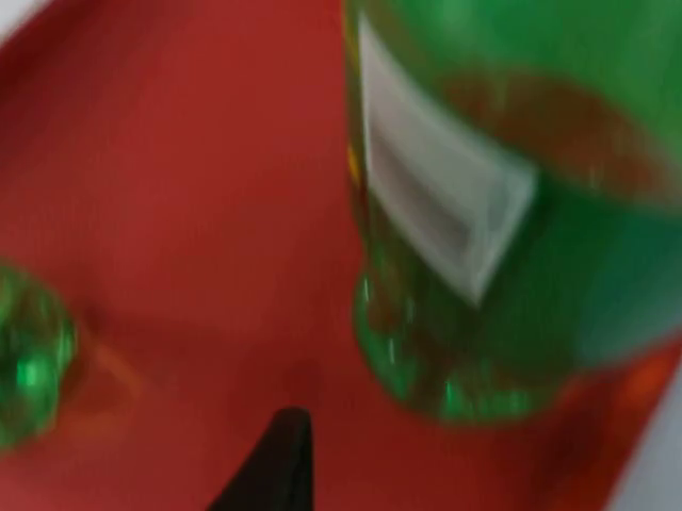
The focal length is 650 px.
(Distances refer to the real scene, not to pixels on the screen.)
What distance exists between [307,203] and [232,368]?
0.199 ft

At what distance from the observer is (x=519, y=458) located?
18.9cm

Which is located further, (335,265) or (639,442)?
(335,265)

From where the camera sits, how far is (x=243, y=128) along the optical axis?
0.755ft

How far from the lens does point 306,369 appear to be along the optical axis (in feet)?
0.656

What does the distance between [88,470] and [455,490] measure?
0.349ft

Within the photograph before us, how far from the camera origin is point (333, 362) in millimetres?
200

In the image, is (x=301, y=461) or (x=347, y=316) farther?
(x=347, y=316)

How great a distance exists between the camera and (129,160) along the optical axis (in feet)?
0.743

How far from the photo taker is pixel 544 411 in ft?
0.635

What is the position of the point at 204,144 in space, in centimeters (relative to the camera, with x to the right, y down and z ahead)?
(-4.8, -4.6, 22.8)

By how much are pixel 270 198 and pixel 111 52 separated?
0.280 feet

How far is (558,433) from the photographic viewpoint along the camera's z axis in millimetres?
191

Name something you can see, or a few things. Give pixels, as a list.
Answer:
- bottle (501, 212)

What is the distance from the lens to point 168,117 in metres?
0.232

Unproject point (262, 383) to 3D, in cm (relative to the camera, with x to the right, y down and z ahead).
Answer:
(-2.4, 3.4, 19.9)

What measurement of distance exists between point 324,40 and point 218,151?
5.9 cm
